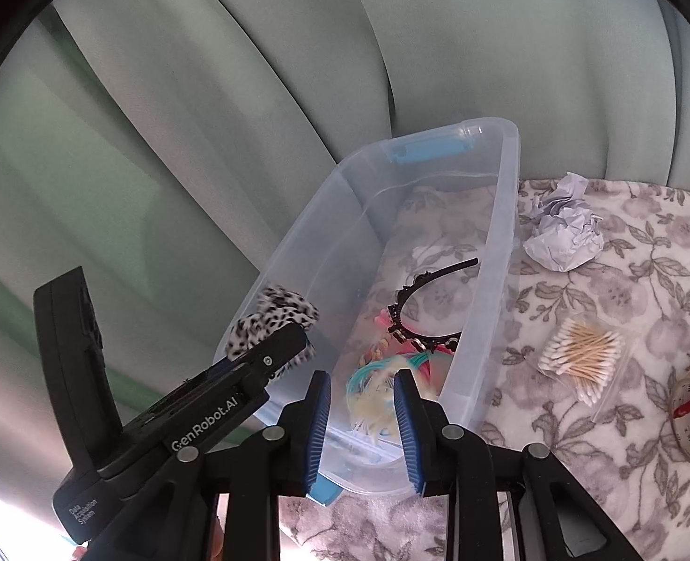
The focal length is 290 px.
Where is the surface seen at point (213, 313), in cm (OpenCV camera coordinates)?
(-18.5, 4.4, 37.1)

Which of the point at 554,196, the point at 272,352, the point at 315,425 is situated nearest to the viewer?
the point at 315,425

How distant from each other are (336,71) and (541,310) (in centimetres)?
35.8

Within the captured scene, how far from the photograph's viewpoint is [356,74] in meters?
0.288

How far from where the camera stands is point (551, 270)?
0.853 ft

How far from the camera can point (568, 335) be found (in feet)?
0.628

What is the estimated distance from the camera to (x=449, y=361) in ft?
0.796

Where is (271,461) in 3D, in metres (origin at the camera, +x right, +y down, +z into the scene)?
(-0.021, 0.048, 0.065)

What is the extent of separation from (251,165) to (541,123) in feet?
1.169

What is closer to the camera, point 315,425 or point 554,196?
point 315,425

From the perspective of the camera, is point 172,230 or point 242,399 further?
point 172,230

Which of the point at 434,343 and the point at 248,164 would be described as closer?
the point at 434,343

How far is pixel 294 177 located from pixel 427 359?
0.258 metres

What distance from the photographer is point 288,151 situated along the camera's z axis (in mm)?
318

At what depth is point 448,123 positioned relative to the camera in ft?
1.024

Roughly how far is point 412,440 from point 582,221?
11.05 inches

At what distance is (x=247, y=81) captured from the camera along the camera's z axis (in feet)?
0.841

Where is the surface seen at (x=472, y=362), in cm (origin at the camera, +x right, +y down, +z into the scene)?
(5.2, 3.3, 10.5)

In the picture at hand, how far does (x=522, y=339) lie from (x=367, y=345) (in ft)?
0.611

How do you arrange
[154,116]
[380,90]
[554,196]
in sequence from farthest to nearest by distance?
1. [380,90]
2. [554,196]
3. [154,116]

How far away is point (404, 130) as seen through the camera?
0.355 metres

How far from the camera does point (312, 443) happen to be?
74 millimetres

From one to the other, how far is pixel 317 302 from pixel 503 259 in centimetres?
20.8
